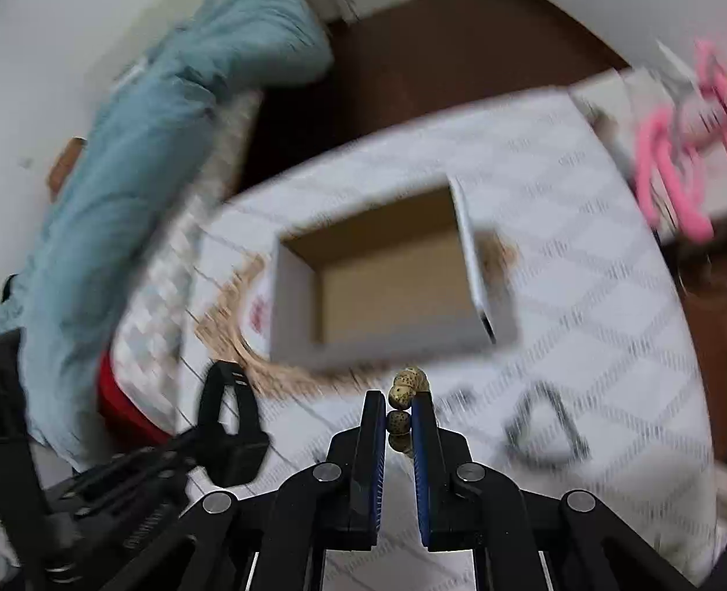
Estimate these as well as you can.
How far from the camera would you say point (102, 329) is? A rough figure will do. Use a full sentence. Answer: Measured from the camera, point (102, 329) is 18 in away.
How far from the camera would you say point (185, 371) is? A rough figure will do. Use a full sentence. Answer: Measured from the camera, point (185, 371) is 17 in away.
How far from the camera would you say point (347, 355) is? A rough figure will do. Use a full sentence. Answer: Measured from the camera, point (347, 355) is 12 in away.
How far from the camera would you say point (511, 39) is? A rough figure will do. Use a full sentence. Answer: Measured from the camera, point (511, 39) is 43 in away.
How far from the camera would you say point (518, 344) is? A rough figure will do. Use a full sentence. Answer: Measured from the camera, point (518, 344) is 11 in away.
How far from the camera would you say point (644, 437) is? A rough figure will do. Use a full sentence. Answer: Measured from the camera, point (644, 437) is 8 in away.
